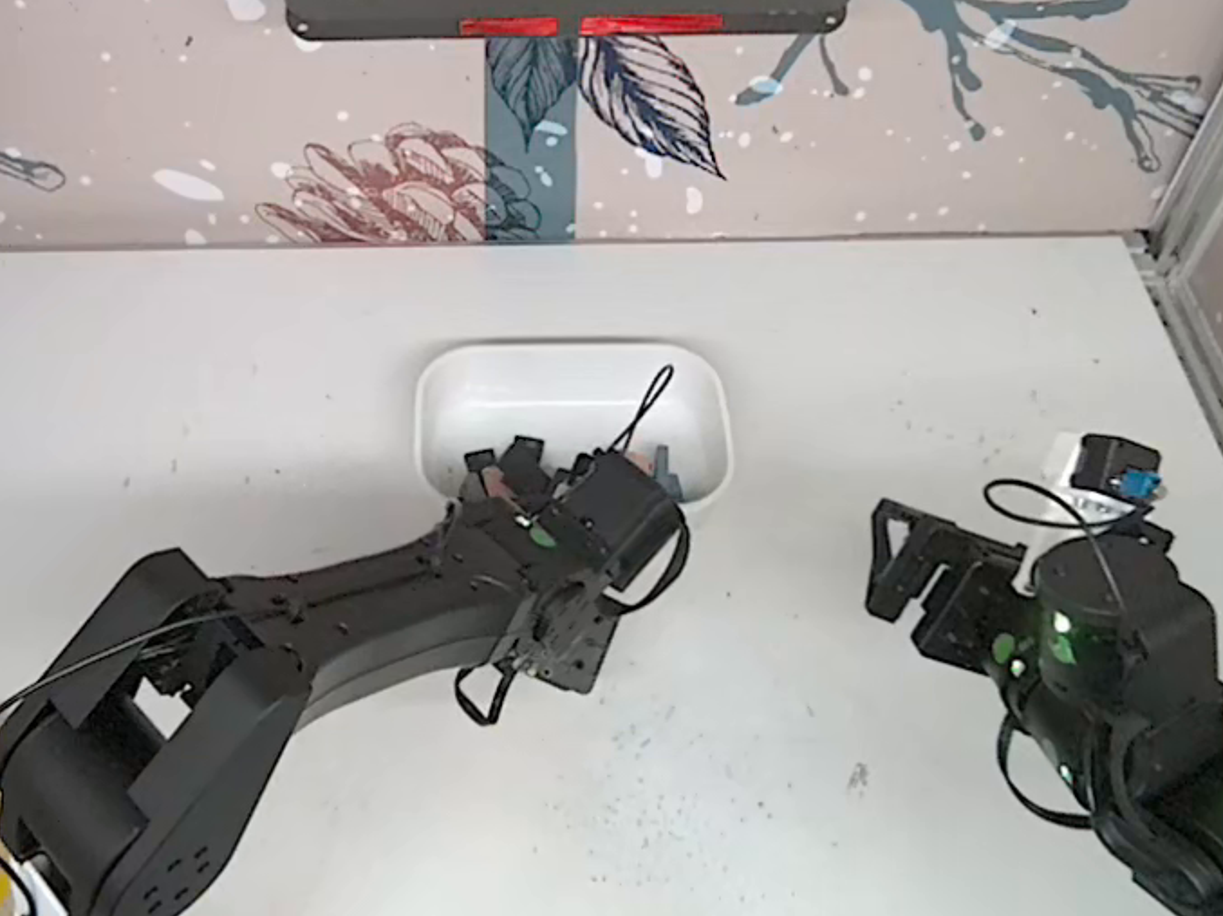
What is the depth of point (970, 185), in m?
1.240
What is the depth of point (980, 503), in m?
0.614
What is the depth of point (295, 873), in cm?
87.2
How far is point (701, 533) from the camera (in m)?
1.027
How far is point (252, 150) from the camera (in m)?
1.207
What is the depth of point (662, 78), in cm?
117.1
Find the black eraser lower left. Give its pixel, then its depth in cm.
(526, 465), 103.5 cm
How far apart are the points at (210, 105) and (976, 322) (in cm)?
71.6
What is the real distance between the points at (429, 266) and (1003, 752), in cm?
73.1
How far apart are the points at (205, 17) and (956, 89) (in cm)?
66.4
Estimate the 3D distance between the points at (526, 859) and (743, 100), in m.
0.676
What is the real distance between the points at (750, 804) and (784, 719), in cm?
7.2
